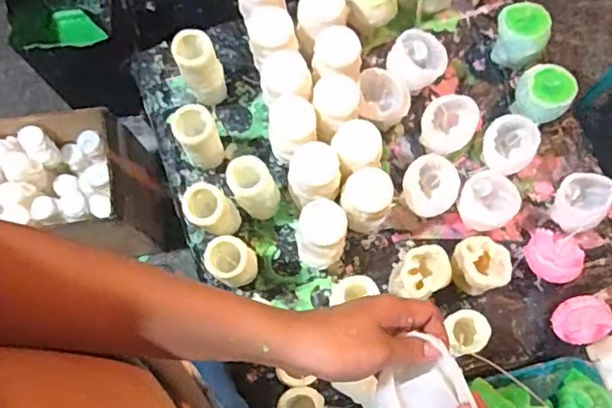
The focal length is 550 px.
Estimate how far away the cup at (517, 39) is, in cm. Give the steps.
Edge pixels: (519, 2), (519, 69)
Physical size ≈ 9.5 cm
Size in the image = 69 - 2 = 67 px
Depth = focal length · physical size / size in the image = 550 · 9.5 / 67 = 78.0 cm
